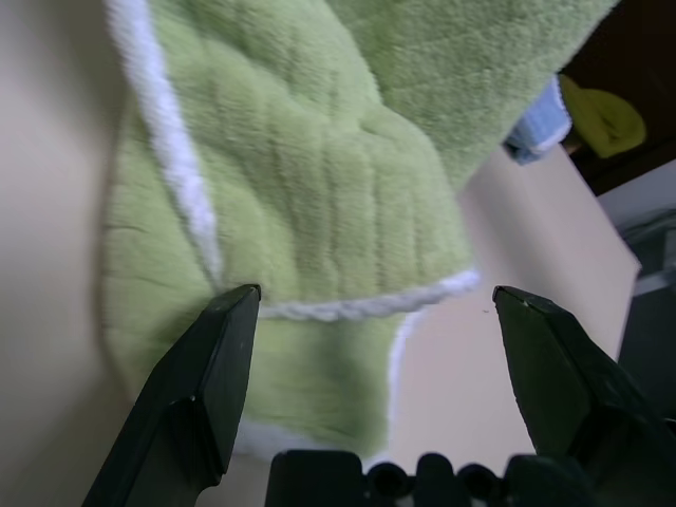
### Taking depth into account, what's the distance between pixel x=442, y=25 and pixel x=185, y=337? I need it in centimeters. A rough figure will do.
12

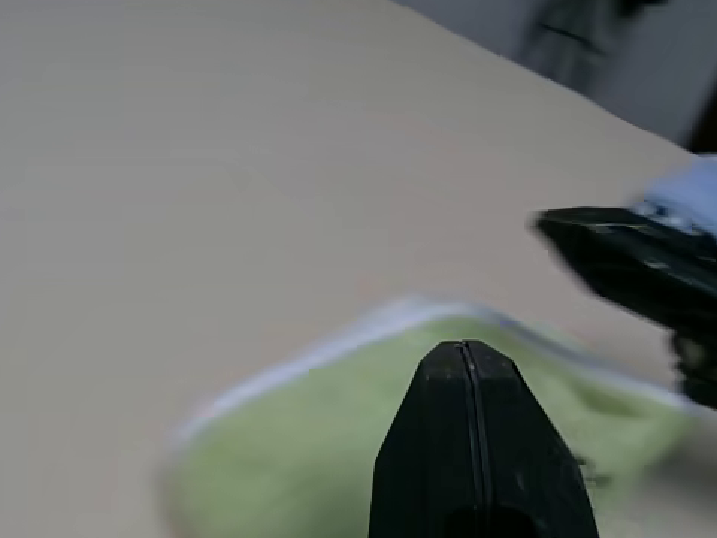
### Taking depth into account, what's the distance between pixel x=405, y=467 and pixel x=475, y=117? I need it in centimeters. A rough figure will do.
57

